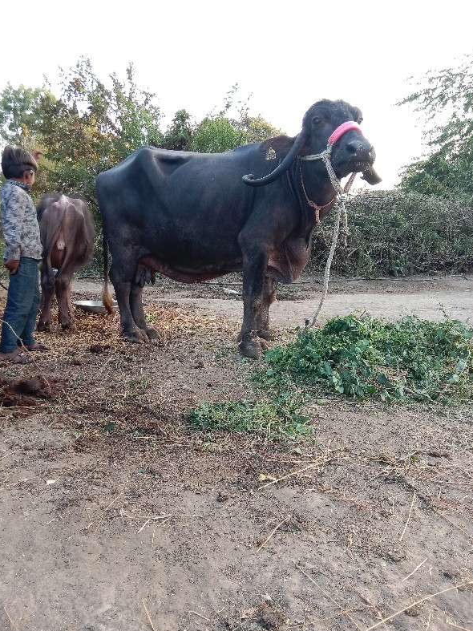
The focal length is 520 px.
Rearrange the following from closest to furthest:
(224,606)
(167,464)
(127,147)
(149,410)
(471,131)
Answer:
(224,606) < (167,464) < (149,410) < (127,147) < (471,131)

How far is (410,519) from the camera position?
2.10 m

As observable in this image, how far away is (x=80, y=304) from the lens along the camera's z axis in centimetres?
660

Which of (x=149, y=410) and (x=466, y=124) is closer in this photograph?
(x=149, y=410)

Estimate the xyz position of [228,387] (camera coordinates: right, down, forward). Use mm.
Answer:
(-60, 514, 3740)

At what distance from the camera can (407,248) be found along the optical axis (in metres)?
13.0

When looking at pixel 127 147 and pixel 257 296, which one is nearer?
pixel 257 296

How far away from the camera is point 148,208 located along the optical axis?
5121 mm

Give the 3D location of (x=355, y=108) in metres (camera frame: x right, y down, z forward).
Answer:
(0.98, -1.71, 4.33)

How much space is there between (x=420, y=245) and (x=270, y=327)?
8490 millimetres

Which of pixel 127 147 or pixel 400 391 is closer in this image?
pixel 400 391

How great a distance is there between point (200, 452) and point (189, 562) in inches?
34.0

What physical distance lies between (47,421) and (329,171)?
279cm

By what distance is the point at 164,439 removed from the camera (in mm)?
2823

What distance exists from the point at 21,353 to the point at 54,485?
7.94 feet

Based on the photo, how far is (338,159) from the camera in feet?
13.4

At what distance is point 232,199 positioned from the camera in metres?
4.75

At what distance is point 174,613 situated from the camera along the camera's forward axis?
5.26ft

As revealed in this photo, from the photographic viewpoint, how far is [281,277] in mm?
4870

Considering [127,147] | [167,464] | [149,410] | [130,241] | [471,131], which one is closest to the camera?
[167,464]

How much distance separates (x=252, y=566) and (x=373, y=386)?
2.02m

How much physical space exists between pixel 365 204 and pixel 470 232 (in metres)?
3.07

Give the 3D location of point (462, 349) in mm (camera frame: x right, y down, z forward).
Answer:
(1736, 264, 4018)
